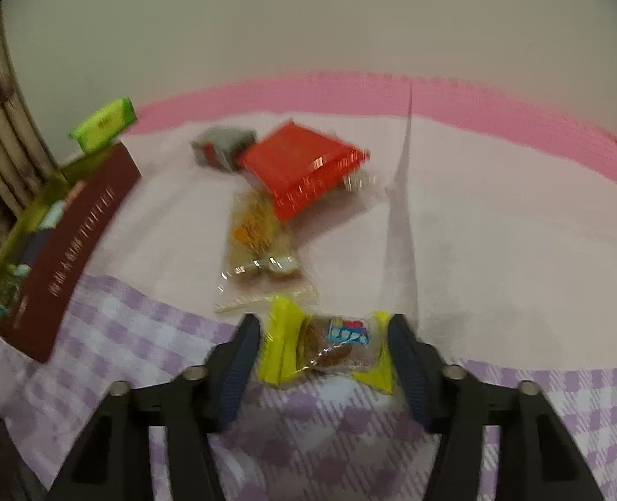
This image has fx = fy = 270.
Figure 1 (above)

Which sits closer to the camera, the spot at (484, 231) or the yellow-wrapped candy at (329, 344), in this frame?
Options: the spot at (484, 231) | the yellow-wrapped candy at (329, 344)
the yellow-wrapped candy at (329, 344)

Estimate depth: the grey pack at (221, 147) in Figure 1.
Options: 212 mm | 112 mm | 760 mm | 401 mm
212 mm

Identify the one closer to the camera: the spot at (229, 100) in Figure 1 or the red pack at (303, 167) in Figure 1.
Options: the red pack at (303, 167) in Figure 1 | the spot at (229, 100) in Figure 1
the red pack at (303, 167) in Figure 1

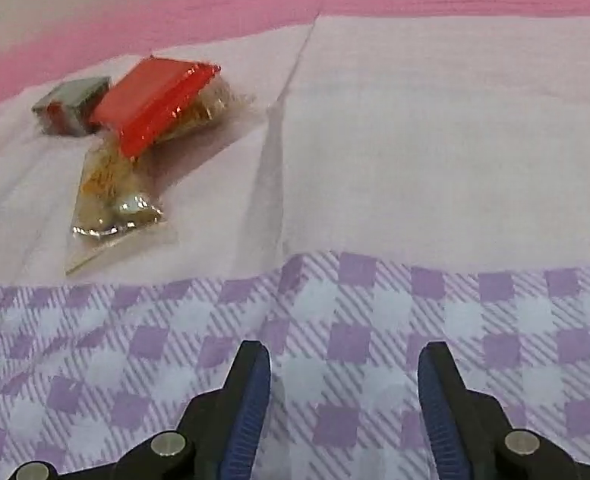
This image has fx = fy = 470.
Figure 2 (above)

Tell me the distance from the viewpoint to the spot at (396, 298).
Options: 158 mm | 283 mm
158 mm

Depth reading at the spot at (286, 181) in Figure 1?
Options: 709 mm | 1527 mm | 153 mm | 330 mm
153 mm

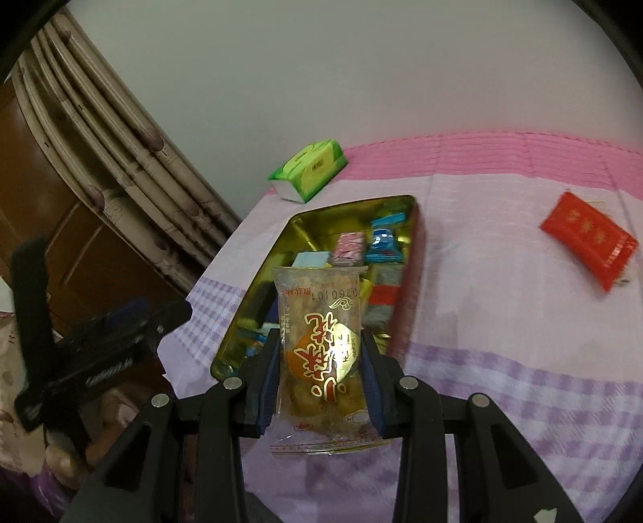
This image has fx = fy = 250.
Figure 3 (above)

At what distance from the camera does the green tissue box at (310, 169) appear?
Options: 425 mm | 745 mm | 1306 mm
425 mm

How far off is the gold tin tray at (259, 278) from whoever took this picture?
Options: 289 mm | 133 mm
289 mm

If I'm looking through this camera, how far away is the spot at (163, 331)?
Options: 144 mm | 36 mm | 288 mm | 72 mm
144 mm

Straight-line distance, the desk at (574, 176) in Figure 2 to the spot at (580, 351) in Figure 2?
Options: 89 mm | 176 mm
89 mm

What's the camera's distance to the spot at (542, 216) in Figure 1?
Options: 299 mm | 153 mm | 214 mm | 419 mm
153 mm

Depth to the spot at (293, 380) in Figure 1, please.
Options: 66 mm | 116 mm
116 mm

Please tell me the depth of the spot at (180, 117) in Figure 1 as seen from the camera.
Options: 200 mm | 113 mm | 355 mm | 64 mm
355 mm

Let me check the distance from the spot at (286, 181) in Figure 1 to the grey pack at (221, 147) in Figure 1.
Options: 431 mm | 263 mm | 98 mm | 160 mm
98 mm

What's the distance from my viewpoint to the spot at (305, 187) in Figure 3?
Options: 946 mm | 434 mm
434 mm

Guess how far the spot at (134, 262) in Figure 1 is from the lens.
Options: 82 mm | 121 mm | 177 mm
177 mm

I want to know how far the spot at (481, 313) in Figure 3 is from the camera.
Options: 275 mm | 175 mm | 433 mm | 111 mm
175 mm

